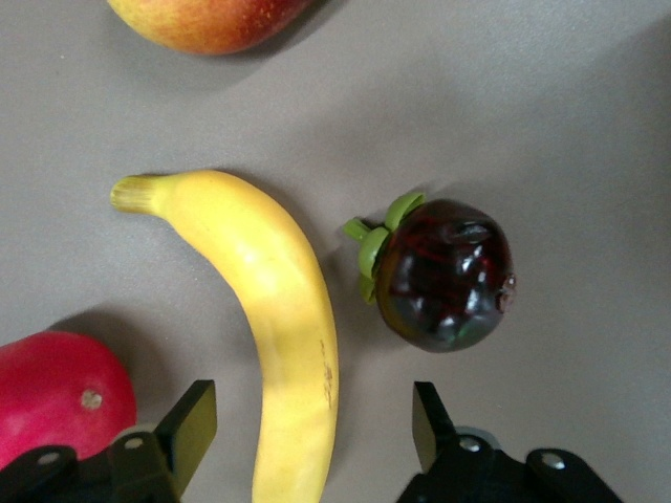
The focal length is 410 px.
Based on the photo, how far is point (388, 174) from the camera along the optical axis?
193 millimetres

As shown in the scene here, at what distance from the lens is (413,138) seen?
0.621ft

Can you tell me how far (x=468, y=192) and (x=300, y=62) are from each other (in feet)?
0.322

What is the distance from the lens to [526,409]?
217 millimetres

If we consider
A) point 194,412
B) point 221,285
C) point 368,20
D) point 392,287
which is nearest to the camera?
point 194,412

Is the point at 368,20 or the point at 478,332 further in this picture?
the point at 368,20

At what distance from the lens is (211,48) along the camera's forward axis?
0.514 ft

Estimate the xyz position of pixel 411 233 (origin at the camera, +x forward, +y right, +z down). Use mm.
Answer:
(156, 28, -9)

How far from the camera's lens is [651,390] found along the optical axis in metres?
0.214

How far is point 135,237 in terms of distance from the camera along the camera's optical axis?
0.200 meters

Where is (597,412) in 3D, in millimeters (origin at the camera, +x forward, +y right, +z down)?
(217, 139, 84)

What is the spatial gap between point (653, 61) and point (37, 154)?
0.946 feet

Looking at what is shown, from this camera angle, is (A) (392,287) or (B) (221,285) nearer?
(A) (392,287)

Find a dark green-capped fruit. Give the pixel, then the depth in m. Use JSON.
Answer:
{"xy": [446, 276], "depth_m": 0.149}

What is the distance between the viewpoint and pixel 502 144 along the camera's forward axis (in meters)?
0.189

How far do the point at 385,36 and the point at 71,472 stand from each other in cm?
19.3

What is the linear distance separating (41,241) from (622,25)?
0.952 ft

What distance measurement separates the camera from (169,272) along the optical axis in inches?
8.00

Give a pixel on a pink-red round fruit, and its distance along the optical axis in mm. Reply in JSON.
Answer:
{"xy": [52, 393], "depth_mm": 159}
